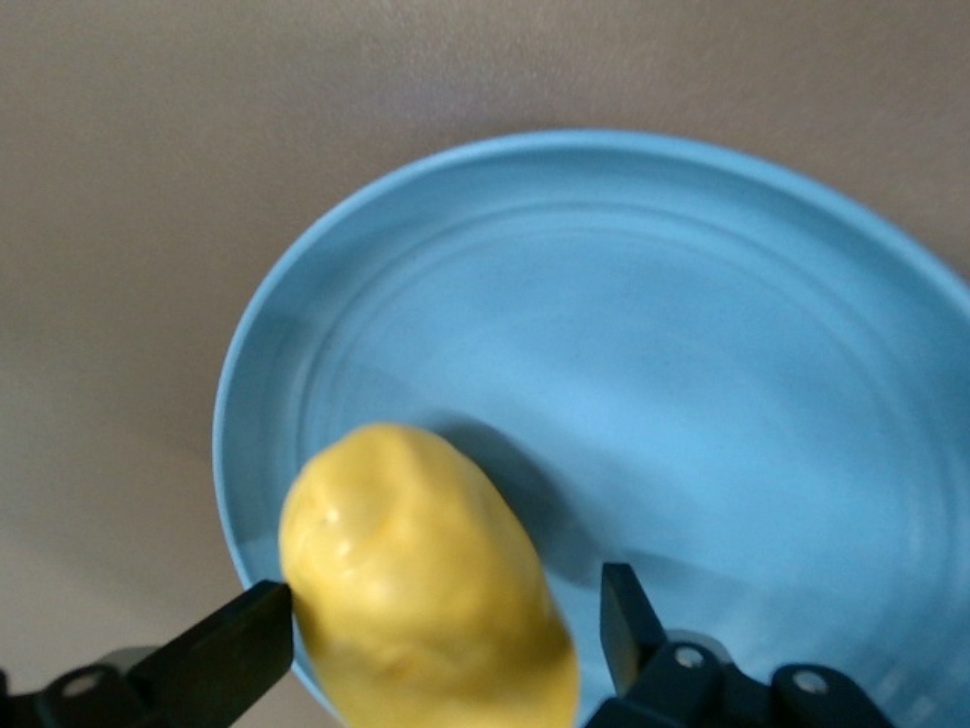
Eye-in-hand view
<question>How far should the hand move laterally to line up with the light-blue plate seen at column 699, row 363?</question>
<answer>I'd say 59 mm right.</answer>
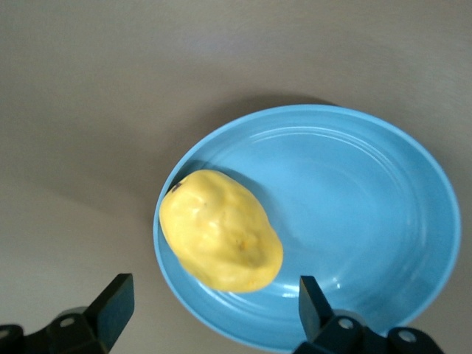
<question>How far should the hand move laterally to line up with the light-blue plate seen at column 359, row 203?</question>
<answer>I'd say 96 mm right.</answer>
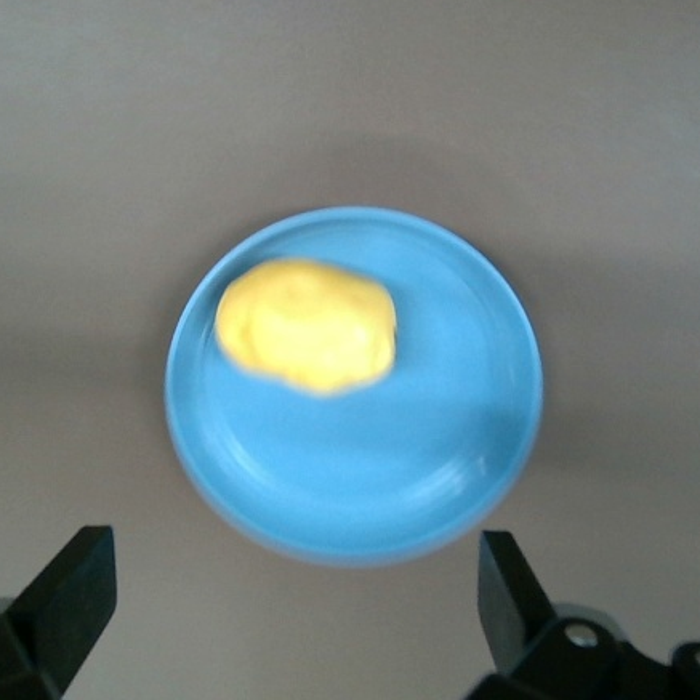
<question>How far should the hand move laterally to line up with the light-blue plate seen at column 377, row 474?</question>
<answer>I'd say 32 mm right.</answer>
